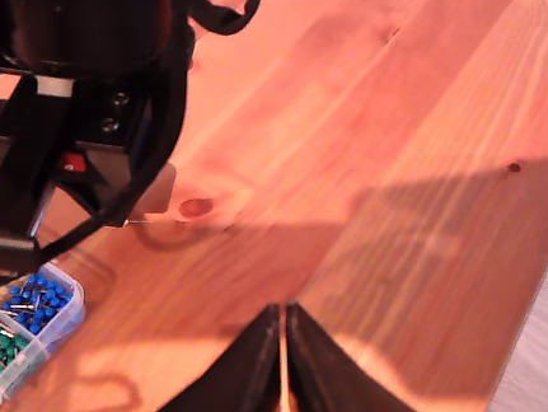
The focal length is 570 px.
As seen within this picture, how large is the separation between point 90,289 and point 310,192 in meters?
0.112

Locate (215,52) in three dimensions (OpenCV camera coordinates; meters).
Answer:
(-0.035, -0.091, 0.339)

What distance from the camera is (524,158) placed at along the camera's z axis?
0.308 meters

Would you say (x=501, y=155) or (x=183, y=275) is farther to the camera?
(x=501, y=155)

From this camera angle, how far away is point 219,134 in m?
0.303

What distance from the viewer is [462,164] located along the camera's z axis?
302 millimetres

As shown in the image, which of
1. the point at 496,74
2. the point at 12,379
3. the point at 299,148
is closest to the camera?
the point at 12,379

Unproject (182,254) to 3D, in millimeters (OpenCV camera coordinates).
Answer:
(-41, 22, 259)

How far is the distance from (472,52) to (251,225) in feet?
0.613

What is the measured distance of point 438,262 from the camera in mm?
267

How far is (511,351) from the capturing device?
0.801ft

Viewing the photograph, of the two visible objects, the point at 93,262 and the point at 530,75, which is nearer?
the point at 93,262

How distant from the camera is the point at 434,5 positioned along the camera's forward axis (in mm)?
378

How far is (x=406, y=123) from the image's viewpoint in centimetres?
31.6

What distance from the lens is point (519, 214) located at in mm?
286

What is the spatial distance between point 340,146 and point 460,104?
0.260 feet

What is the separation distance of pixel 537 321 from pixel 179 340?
98.9 cm

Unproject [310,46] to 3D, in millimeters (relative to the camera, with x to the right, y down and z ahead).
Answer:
(22, -97, 348)

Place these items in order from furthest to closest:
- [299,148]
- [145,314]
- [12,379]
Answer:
[299,148] > [145,314] > [12,379]

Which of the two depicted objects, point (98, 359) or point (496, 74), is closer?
point (98, 359)

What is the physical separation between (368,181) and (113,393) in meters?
0.155

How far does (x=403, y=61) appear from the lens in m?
0.346

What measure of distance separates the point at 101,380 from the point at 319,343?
14.4 centimetres
